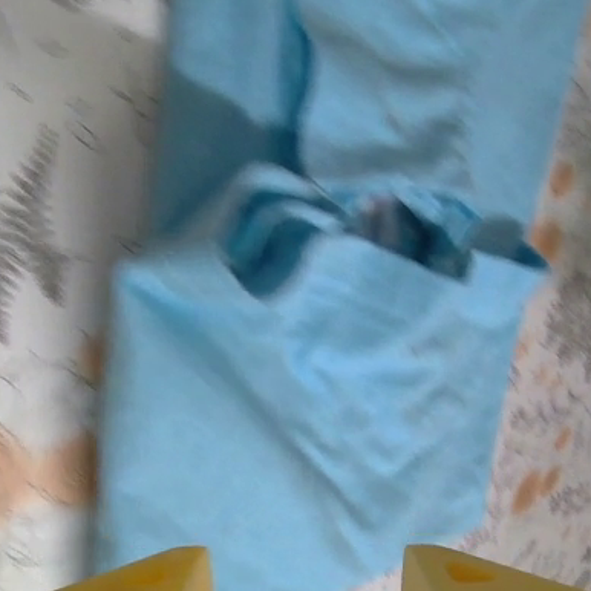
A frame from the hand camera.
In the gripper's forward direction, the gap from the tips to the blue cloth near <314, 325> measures 0.145 meters.
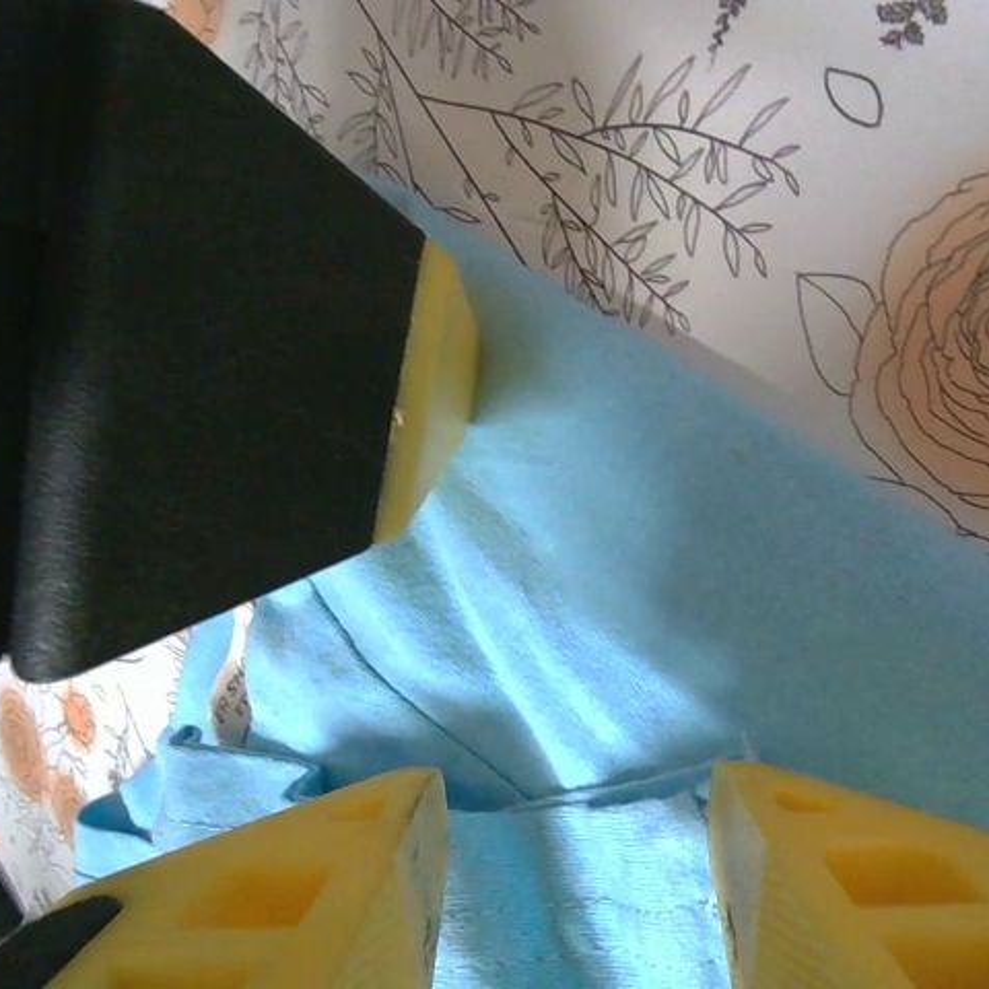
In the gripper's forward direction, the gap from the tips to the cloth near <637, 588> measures 0.029 meters.
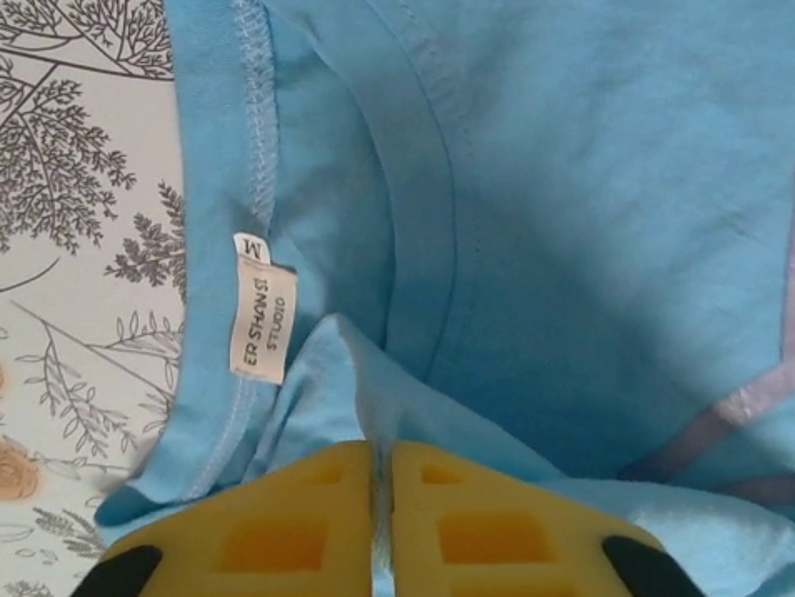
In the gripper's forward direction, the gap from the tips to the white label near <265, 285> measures 0.081 meters.
